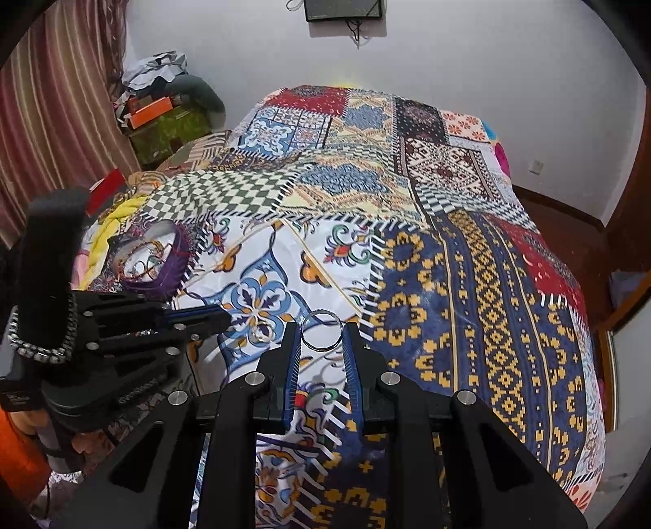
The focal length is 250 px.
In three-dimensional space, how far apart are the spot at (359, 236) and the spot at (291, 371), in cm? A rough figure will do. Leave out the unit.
18
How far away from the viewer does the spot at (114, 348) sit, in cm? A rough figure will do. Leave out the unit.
10
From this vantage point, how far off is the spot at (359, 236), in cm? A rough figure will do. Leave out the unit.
24
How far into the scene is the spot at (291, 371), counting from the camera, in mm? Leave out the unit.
85
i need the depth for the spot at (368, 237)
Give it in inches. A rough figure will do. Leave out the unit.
9
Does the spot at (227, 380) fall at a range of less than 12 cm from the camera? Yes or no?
No
